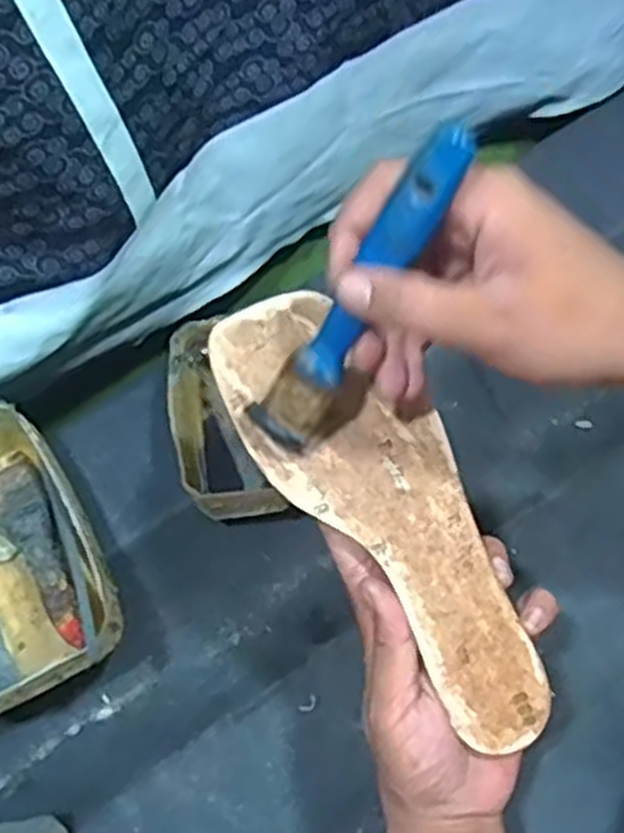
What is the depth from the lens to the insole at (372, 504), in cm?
41.1
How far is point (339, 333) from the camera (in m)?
0.339
